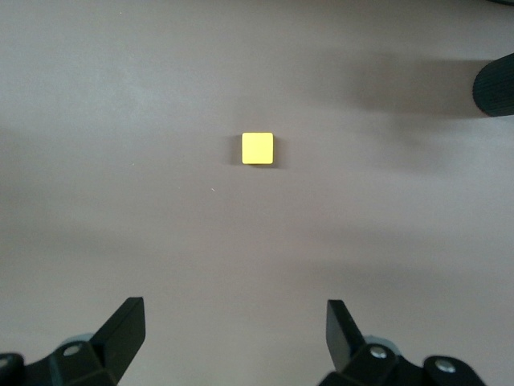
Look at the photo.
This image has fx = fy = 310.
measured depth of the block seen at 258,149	19.9 inches
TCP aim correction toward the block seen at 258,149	0.5 inches right / 3.6 inches up
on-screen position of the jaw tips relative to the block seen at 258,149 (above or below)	below
